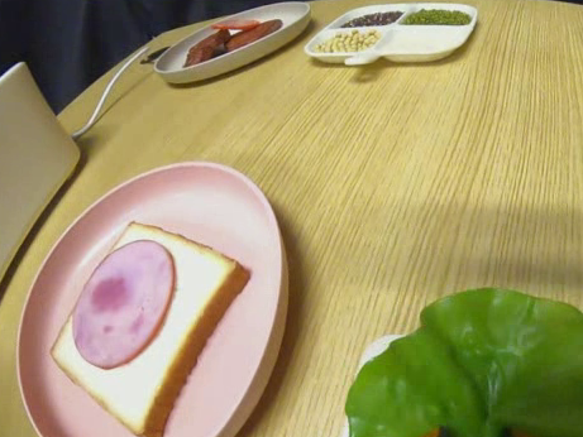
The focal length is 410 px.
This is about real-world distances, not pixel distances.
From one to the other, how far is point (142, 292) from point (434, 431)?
165mm

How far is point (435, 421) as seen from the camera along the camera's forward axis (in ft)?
0.404

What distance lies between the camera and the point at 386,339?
0.174m

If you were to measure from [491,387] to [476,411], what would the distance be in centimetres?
1.1

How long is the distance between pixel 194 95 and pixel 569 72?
1.201 feet

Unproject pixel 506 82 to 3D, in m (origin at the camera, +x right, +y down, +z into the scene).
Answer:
(0.151, -0.126, 0.273)

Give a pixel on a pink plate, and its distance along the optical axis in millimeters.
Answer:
(214,380), 184 millimeters

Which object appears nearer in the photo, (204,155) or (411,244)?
(411,244)

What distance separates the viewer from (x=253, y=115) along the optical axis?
354 mm

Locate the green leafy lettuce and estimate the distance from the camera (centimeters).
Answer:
[498,369], 12.0 centimeters

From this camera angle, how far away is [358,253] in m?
0.215

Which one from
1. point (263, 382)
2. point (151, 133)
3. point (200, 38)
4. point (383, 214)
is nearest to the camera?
point (263, 382)

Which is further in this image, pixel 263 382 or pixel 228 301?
pixel 228 301

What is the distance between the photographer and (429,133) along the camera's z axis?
0.260m

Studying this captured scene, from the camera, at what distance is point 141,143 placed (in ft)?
1.312

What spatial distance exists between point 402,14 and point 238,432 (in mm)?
450

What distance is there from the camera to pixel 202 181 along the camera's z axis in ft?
0.848

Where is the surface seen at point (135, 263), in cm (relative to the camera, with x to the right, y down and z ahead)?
(-9.4, 2.5, 23.1)

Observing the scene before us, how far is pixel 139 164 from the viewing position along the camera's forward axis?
369 millimetres
